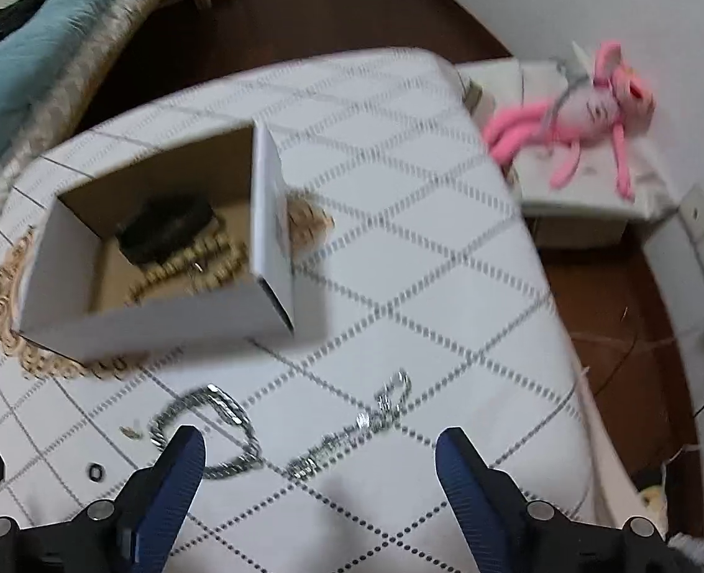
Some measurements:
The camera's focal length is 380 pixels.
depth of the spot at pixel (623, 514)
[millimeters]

Roughly 187 mm

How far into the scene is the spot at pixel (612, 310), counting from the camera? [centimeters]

Roughly 67.7 cm

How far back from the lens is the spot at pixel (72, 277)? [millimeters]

Roughly 246 mm

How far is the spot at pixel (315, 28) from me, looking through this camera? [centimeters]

Roughly 129.0 cm

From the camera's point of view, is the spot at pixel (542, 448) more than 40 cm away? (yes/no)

No

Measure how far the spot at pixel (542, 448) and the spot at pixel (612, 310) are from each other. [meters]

Roughly 0.660 m

